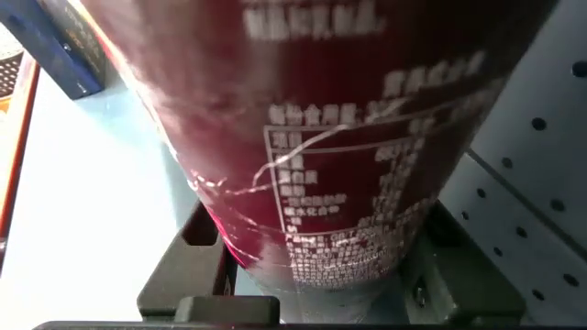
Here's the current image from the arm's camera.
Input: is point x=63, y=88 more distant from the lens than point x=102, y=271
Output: yes
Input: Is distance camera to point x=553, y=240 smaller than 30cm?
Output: yes
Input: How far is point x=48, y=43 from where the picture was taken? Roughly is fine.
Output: 27cm
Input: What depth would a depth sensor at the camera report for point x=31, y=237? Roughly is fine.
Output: 23cm
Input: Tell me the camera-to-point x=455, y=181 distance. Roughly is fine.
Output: 18cm
